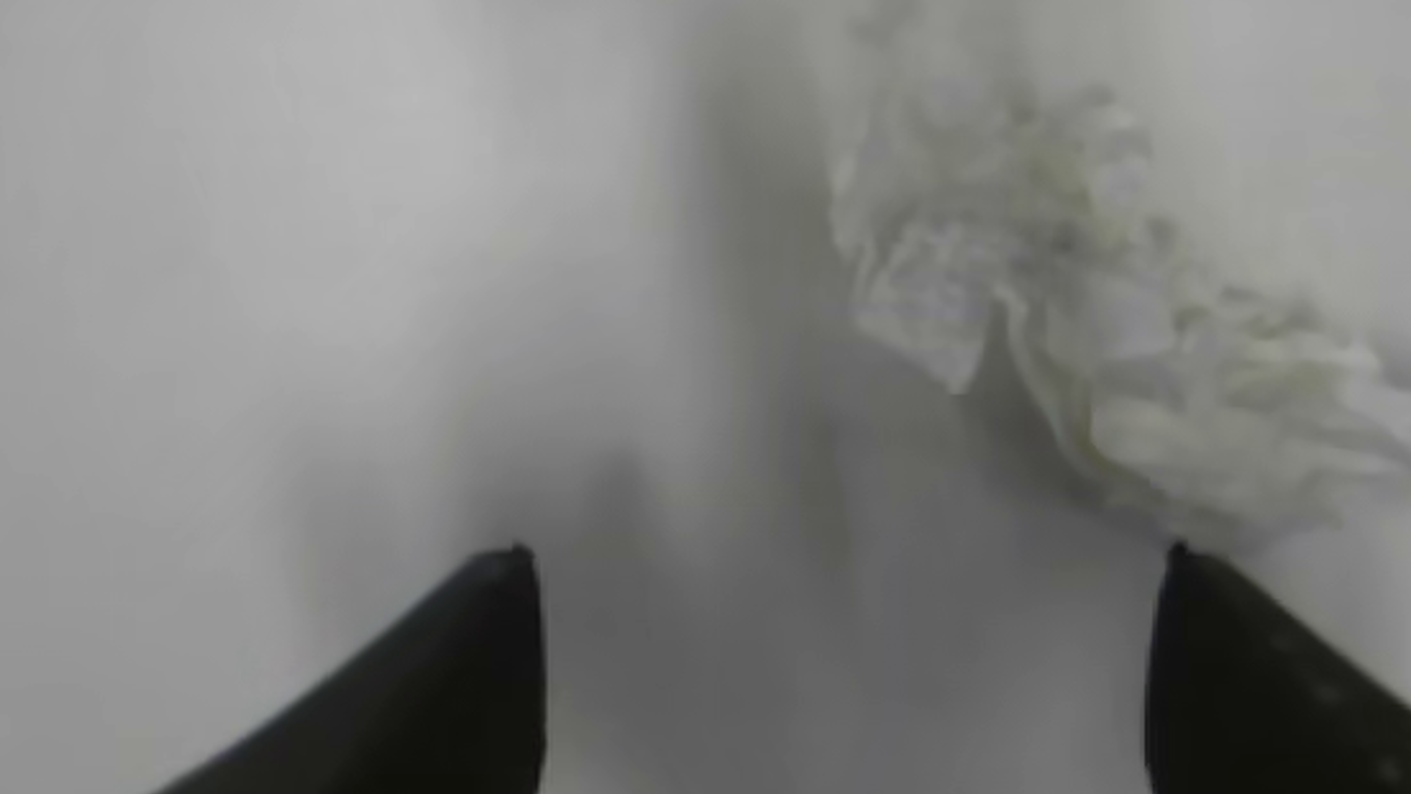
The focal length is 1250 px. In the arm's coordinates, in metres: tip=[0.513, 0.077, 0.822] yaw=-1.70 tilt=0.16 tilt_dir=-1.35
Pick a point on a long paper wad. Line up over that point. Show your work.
Long paper wad: pixel (1125, 354)
Where the gripper would land: (788, 446)
Gap right in the picture: about 0.045 m
Gap up in the picture: about 0.012 m
Picture right, in the arm's axes = (cos(yaw), sin(yaw)) = (cos(-1.70), sin(-1.70)) = (-0.129, -0.992)
Picture up, in the arm's axes = (-sin(yaw), cos(yaw)) = (0.992, -0.129)
Move = gap right * picture right + gap up * picture up = 0.045 * (-0.129, -0.992) + 0.012 * (0.992, -0.129) = (0.006, -0.046) m
Target = tip + move = (0.513, 0.077) + (0.006, -0.046) = (0.519, 0.031) m
Length of the move = sqrt(0.006^2 + (-0.046)^2) = 0.046 m
Lined up to begin with (within 0.02 m)? 0.046 >= 0.02, so no
